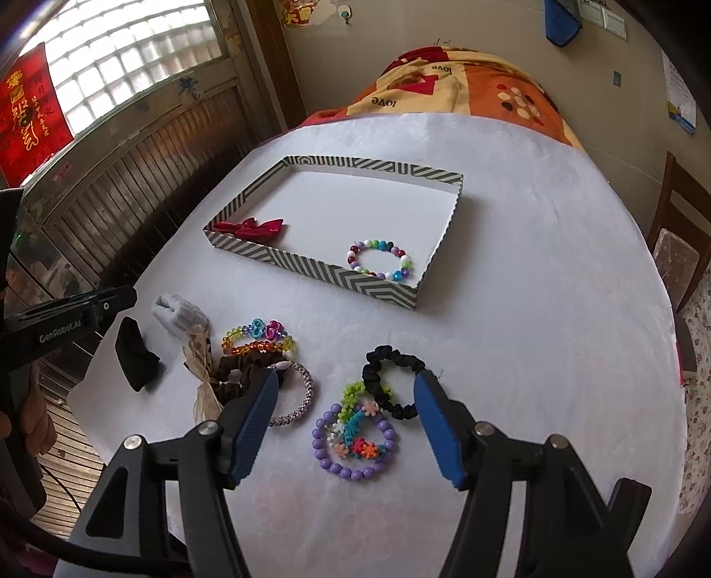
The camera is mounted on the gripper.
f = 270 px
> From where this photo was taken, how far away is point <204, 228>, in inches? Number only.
14.5
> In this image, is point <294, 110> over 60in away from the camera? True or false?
False
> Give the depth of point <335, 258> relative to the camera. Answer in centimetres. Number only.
32.2
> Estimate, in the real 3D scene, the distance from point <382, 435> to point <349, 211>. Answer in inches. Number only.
11.5
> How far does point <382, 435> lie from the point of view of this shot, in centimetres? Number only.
20.1
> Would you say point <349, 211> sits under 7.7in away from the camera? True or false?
False
